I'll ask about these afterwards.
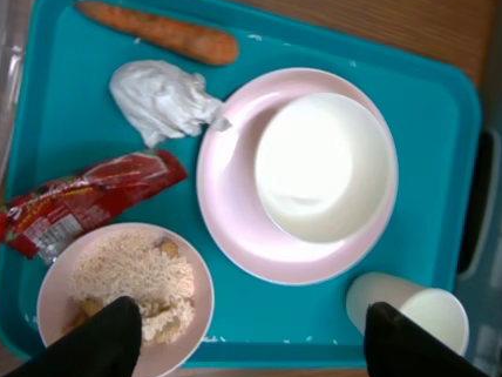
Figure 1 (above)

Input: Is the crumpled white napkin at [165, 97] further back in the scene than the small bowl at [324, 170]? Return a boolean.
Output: false
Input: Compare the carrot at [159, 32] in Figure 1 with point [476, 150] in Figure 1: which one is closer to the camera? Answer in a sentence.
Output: It looks like the carrot at [159, 32] in Figure 1 is nearer.
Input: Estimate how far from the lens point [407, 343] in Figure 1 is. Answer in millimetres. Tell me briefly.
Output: The depth is 72 mm.
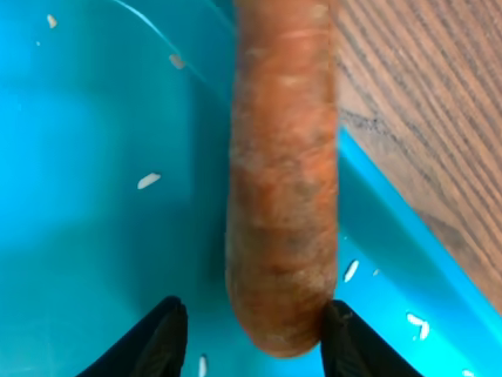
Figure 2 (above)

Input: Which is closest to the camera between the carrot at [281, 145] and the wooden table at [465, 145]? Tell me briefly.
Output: Looks like the carrot.
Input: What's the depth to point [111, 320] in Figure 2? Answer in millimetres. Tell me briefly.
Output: Close to 106 mm.
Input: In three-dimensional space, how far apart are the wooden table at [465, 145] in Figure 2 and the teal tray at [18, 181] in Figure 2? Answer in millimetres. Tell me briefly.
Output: roughly 131 mm
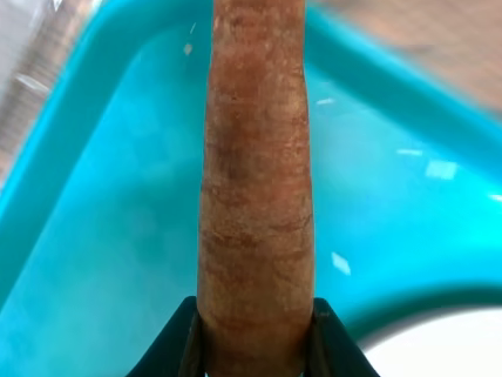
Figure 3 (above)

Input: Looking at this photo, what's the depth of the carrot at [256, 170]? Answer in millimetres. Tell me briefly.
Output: It's 81 mm away.
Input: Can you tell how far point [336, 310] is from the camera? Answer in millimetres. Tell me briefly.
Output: Its depth is about 153 mm.
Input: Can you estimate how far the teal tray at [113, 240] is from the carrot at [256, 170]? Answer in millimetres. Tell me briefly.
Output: Looks like 91 mm.
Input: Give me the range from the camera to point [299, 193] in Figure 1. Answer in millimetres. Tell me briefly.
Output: Approximately 342 mm.
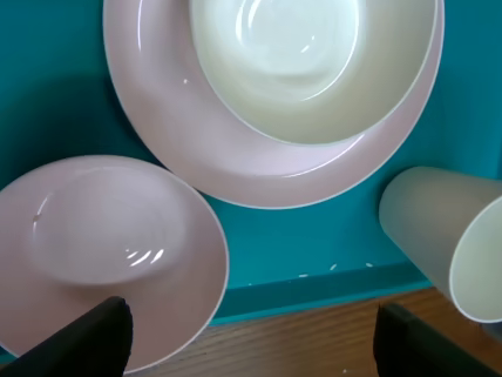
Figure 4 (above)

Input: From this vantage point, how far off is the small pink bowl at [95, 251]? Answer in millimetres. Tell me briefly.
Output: Depth: 216 mm.
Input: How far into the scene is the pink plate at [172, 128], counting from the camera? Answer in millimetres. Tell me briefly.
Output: Depth: 206 mm.
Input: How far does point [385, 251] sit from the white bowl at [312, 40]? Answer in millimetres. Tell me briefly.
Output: Just about 160 mm.
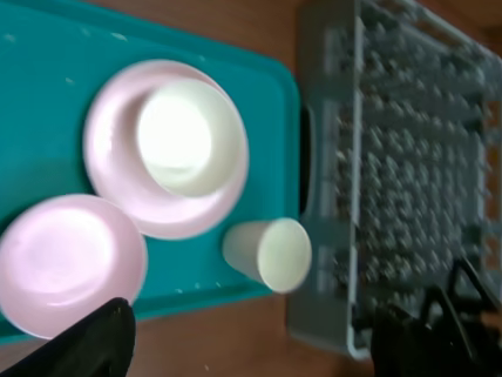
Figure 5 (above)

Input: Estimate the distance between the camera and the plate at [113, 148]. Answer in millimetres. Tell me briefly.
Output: About 374 mm from the camera.
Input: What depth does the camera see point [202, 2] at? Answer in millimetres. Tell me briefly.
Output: Around 450 mm.
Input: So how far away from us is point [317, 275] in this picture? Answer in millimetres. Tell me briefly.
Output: 496 mm from the camera.
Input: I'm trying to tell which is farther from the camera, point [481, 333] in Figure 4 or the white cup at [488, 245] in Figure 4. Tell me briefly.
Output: Probably point [481, 333] in Figure 4.
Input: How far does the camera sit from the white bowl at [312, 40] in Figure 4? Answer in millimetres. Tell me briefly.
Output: About 214 mm.
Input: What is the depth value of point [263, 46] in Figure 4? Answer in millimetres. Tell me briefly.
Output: Maybe 208 mm.
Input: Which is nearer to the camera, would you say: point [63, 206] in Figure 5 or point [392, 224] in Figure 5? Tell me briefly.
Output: Point [63, 206] in Figure 5 is in front.
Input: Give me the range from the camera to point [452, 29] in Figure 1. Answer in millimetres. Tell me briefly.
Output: It's 385 mm away.
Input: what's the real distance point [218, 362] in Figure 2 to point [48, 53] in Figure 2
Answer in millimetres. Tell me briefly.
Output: Close to 97 mm.
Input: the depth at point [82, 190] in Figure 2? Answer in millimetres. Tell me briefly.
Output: Roughly 99 mm from the viewpoint.
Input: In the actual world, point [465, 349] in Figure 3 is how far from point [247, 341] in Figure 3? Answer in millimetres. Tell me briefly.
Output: That's roughly 108 mm.
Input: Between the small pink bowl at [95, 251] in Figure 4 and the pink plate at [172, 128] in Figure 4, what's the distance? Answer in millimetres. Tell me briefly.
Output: 82 mm
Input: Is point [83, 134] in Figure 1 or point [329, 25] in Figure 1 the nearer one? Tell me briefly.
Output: It looks like point [83, 134] in Figure 1 is nearer.
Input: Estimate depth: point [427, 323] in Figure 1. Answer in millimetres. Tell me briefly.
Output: Approximately 304 mm.
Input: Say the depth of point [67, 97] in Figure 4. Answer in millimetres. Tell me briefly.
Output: The depth is 199 mm.
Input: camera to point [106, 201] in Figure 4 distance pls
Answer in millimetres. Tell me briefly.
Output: The camera is 206 mm from point [106, 201] in Figure 4.
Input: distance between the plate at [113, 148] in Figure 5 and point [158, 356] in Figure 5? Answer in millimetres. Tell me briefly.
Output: ~228 mm
